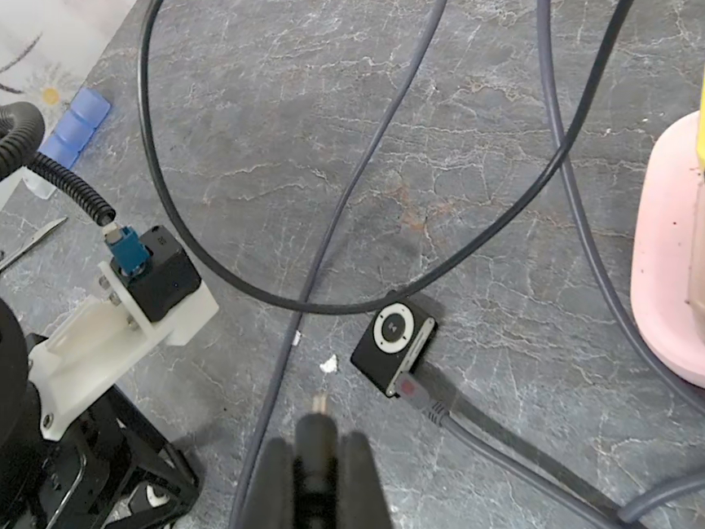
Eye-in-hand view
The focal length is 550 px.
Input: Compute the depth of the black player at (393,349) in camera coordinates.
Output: 0.279 m
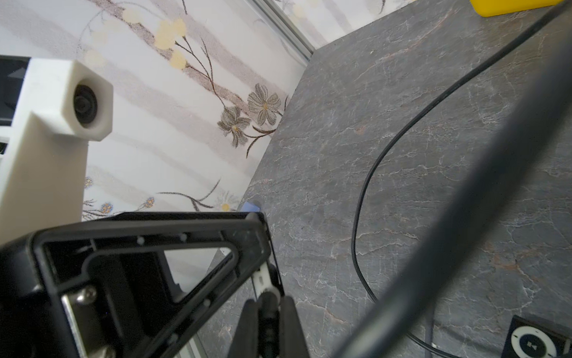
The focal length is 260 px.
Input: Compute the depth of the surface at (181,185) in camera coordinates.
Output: 0.611 m
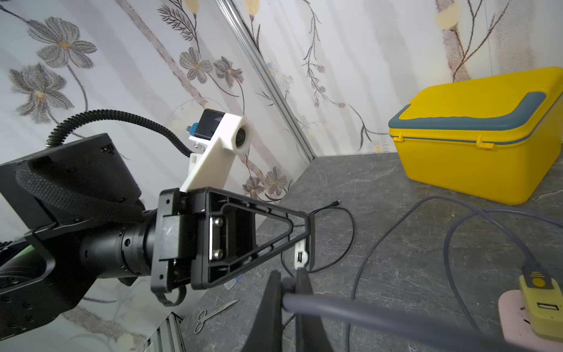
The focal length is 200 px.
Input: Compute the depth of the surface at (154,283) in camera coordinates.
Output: 0.131 m
